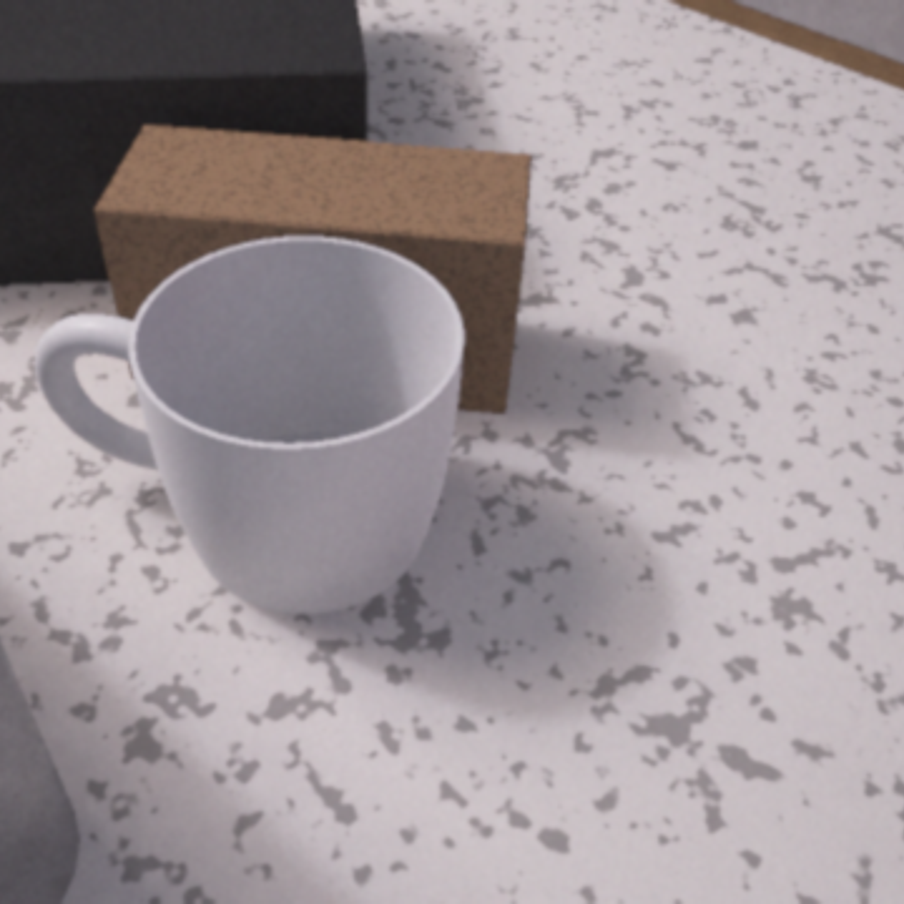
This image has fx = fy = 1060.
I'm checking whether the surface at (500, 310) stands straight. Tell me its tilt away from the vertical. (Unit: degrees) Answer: 0°
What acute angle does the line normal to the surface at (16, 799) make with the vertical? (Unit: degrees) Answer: 90°
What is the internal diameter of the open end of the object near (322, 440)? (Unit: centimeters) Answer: 7.4 centimetres
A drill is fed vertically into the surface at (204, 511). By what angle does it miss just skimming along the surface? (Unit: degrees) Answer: 4°
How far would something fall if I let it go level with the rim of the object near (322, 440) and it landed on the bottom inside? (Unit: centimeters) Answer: 6.3 centimetres
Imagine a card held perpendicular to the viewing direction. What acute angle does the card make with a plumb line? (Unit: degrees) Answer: 45°
